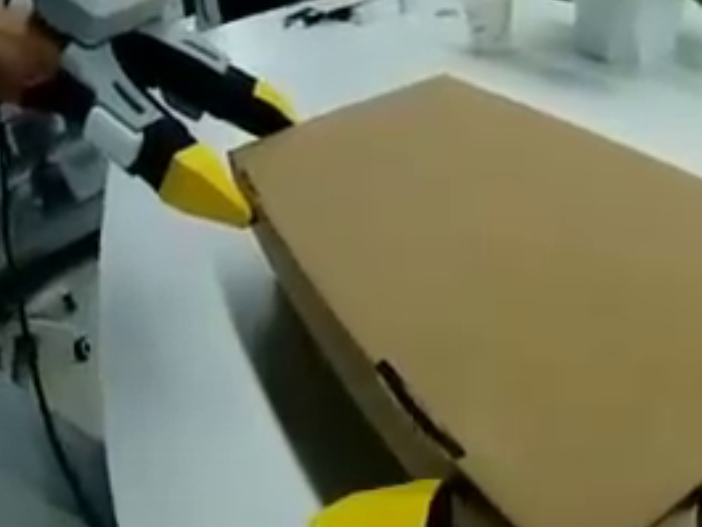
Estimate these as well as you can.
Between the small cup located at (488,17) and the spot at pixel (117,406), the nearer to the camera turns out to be the spot at pixel (117,406).
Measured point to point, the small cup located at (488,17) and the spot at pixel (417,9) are forty-six centimetres apart.
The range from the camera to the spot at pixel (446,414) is thirteen centimetres.
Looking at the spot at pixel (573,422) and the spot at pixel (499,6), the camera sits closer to the spot at pixel (573,422).
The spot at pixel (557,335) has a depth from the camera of thirteen centimetres.
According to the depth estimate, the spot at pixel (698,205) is sixteen centimetres from the camera.
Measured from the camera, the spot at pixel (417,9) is one hundred ten centimetres away.
